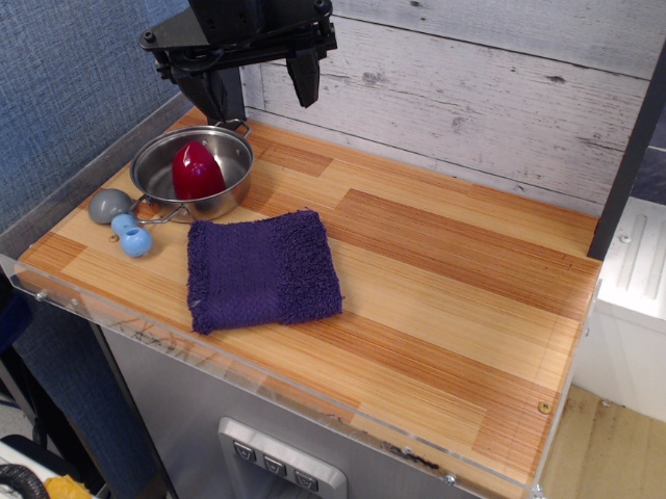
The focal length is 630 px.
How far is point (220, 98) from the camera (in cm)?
39.2
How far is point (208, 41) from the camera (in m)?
0.329
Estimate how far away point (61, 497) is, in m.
0.262
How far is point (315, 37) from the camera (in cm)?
34.7
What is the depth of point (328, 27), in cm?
34.8
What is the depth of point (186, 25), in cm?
34.0
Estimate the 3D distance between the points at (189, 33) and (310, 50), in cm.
6.5
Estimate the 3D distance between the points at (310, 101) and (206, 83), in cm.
6.2
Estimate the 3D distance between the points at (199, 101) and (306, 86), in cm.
6.4
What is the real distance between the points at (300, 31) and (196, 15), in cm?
5.8
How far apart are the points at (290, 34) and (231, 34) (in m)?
0.039
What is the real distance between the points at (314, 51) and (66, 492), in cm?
25.0
